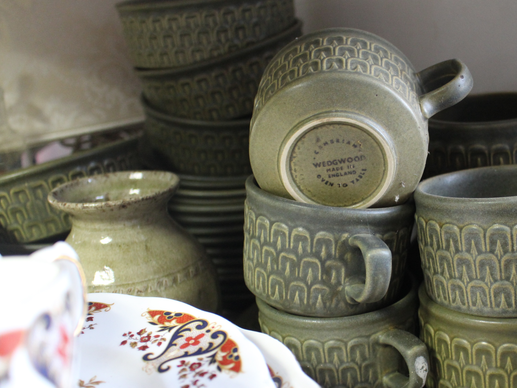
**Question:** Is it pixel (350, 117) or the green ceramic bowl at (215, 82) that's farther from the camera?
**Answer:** the green ceramic bowl at (215, 82)

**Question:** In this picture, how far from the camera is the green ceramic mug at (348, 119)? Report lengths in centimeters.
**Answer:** about 42.0 cm

